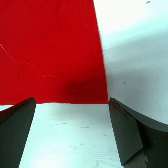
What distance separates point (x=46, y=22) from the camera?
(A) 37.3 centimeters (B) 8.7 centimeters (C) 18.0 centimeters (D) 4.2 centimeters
(C)
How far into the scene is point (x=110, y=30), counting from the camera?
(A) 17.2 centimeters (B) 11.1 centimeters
(A)
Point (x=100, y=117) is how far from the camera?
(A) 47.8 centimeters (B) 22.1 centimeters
(B)
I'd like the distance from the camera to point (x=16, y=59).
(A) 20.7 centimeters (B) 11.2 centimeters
(A)
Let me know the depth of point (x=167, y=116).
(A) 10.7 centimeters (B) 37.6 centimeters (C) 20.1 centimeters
(C)
